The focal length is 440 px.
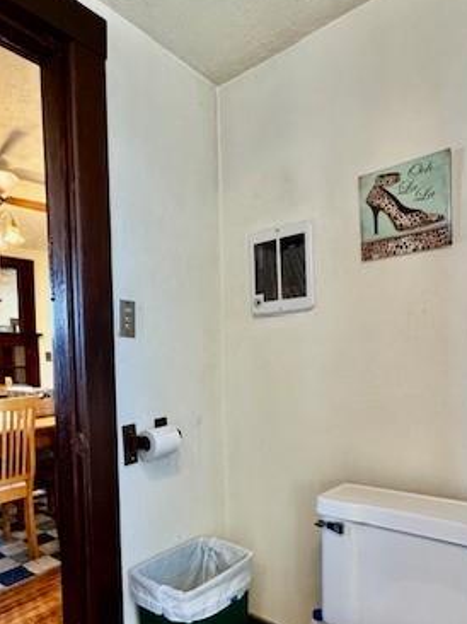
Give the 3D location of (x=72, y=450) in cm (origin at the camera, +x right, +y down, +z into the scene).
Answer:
(-49, 43, 125)

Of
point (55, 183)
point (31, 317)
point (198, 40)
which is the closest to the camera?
point (55, 183)

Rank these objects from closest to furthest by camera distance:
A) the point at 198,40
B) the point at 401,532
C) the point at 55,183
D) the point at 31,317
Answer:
the point at 401,532 → the point at 55,183 → the point at 198,40 → the point at 31,317

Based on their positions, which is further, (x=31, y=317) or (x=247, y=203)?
(x=31, y=317)

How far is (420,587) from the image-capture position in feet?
3.50

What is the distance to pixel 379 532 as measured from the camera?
1139mm

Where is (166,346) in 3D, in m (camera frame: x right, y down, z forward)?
(-0.24, 0.14, 1.56)

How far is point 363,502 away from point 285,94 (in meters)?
1.43

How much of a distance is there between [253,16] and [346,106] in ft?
1.37

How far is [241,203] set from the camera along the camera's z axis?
181cm

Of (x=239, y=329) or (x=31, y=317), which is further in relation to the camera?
(x=31, y=317)

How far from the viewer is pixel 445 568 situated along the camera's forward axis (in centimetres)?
104

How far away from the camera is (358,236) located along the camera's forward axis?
1.50 metres

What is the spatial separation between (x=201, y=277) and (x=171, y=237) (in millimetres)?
202

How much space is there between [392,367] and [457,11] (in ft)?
3.31

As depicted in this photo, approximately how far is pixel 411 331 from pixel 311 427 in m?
0.47

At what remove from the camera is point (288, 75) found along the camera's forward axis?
5.70ft

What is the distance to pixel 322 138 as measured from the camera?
1.62 meters

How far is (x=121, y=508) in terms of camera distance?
4.34 ft

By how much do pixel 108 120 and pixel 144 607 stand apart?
5.04 feet

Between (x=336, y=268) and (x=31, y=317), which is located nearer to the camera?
(x=336, y=268)

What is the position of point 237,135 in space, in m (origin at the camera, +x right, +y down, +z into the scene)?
(0.01, -0.67, 1.86)

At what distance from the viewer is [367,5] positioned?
158 centimetres
